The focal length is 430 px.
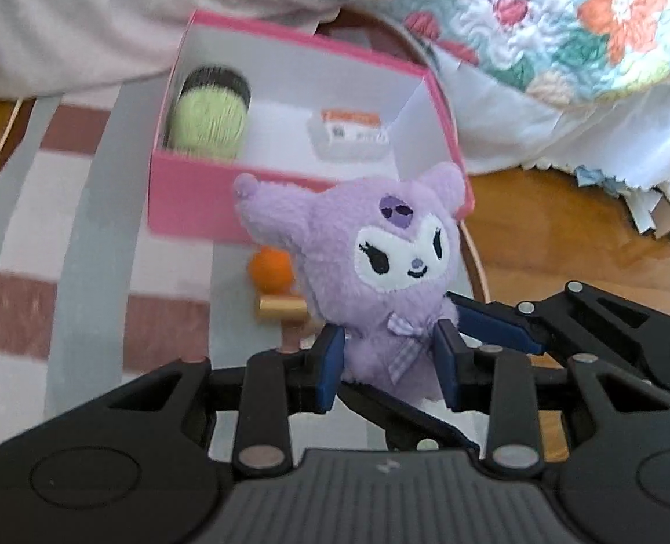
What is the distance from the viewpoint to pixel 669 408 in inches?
2.45

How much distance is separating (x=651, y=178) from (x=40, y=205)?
33.28 inches

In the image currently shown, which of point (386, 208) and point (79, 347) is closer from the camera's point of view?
point (386, 208)

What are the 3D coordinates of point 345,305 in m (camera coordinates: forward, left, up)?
(0.138, -0.003, -0.011)

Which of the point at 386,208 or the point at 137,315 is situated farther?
the point at 137,315

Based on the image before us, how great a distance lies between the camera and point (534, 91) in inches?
18.07

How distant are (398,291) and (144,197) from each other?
316mm

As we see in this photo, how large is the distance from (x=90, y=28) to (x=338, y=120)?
0.30m

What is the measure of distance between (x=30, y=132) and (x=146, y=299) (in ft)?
0.74

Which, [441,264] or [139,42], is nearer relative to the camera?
[441,264]

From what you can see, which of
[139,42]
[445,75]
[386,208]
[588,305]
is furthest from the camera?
[445,75]

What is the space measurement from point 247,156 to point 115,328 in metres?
0.23

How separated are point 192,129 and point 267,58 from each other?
5.36 inches

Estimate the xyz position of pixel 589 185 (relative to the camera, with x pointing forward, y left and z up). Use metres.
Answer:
(0.760, -0.516, 0.169)

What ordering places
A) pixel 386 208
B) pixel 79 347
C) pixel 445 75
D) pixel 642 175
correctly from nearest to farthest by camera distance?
pixel 386 208 → pixel 79 347 → pixel 445 75 → pixel 642 175

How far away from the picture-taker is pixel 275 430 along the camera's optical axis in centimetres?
7.2

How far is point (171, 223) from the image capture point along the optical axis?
352 millimetres

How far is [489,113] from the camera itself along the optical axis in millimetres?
499

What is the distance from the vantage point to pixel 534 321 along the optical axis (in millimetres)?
182

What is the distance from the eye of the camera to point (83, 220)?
34.0 cm

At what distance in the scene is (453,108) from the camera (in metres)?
0.50

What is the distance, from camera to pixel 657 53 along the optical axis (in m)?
0.39

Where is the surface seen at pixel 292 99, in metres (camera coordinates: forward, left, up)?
(0.484, 0.053, 0.202)
